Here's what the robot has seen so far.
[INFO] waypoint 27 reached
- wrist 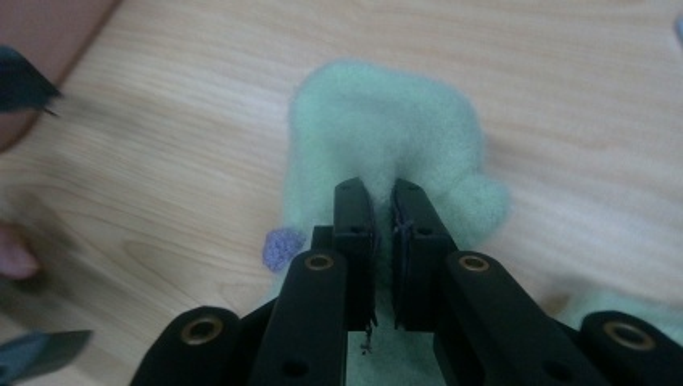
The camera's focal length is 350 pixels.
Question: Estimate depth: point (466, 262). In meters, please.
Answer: Estimated at 0.067 metres.

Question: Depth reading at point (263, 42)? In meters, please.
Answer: It's roughly 0.211 metres from the lens.

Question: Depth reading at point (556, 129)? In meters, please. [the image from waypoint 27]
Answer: Roughly 0.172 metres.

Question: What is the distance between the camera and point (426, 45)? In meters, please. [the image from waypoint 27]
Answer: I'd say 0.197 metres.

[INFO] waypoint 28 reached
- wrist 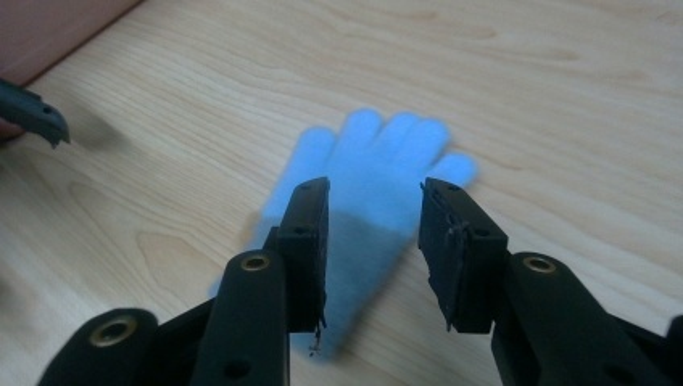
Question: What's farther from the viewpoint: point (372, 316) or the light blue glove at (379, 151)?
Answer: The light blue glove at (379, 151) is more distant.

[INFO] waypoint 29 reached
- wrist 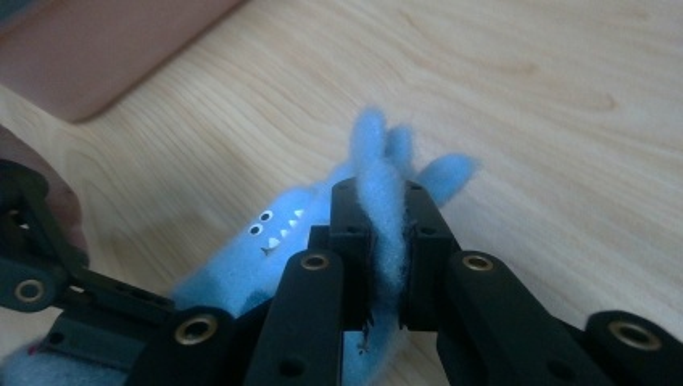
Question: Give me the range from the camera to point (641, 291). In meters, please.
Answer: Looks like 0.130 metres.

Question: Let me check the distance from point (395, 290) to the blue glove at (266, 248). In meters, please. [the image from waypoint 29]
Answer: About 0.050 metres, straight-line.

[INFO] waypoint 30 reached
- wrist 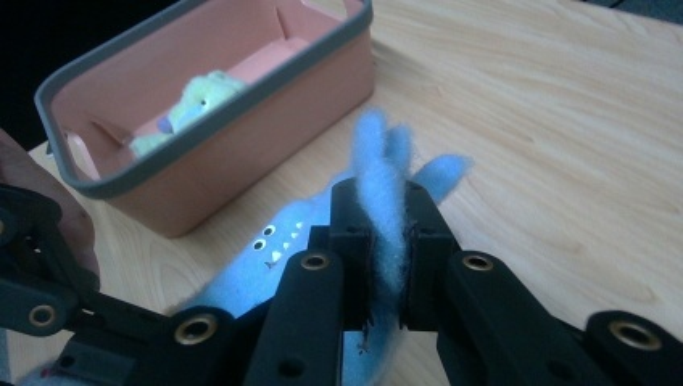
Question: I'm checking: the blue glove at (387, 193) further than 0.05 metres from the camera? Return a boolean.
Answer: True

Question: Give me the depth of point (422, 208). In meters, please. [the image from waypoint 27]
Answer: Maybe 0.085 metres.

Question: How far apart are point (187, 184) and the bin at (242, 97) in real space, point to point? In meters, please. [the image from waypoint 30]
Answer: It's about 0.077 metres.

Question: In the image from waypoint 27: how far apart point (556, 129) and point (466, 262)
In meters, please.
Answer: I get 0.140 metres.

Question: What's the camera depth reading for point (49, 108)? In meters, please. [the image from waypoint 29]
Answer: Looks like 0.237 metres.

